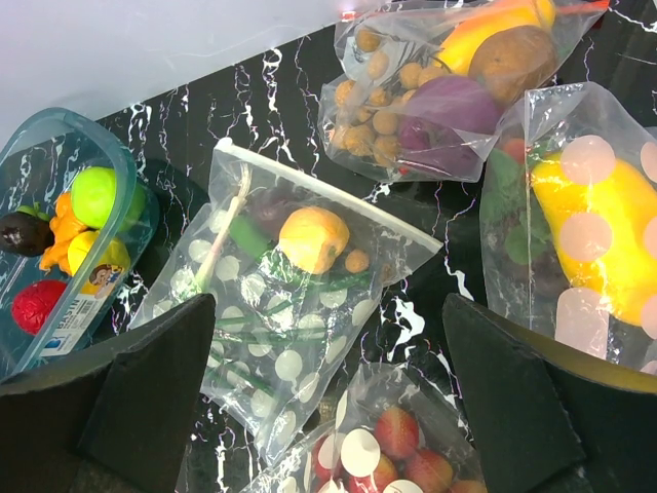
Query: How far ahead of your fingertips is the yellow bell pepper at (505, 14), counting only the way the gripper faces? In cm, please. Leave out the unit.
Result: 26.3
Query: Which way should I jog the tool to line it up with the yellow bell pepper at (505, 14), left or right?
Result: right
